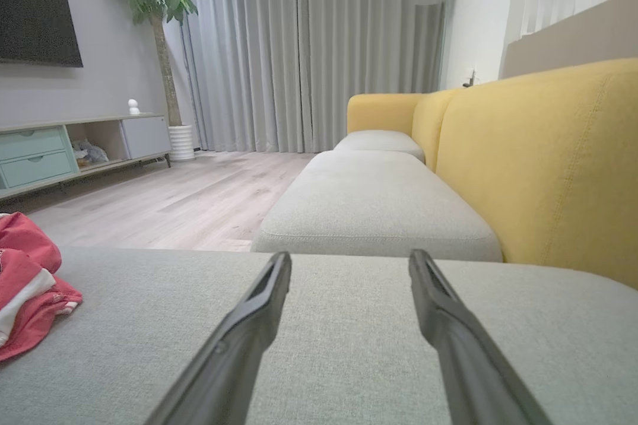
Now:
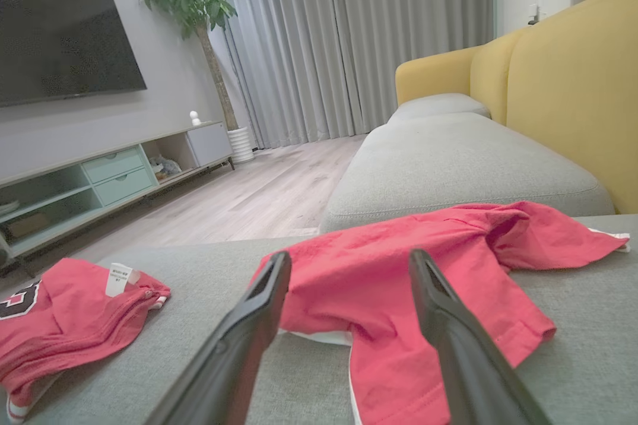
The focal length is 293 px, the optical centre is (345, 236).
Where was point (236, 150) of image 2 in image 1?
[175, 147]
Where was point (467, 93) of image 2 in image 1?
[409, 134]
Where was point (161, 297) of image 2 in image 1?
[71, 302]
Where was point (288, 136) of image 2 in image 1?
[234, 142]
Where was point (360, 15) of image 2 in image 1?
[322, 41]
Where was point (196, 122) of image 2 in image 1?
[134, 111]
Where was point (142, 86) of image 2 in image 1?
[78, 64]
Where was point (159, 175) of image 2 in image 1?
[81, 162]
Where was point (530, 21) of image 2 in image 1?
[465, 84]
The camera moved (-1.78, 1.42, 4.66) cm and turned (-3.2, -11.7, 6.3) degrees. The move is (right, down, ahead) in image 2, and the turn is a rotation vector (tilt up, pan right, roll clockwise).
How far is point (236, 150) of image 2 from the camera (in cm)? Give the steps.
Same point in image 1: (175, 147)
Lens distortion: small
Corrected for the turn = (175, 147) rotated by (3.2, 11.7, -6.3) degrees = (237, 153)
Disparity in y = 153 - 150 = 3 px, too small to triangulate
Depth ~ 314.9 cm
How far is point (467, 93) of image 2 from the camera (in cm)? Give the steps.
Same point in image 1: (409, 134)
Lens distortion: small
Corrected for the turn = (409, 134) rotated by (3.2, 11.7, -6.3) degrees = (464, 97)
Disparity in y = 97 - 93 = 4 px, too small to triangulate
Depth ~ 235.2 cm
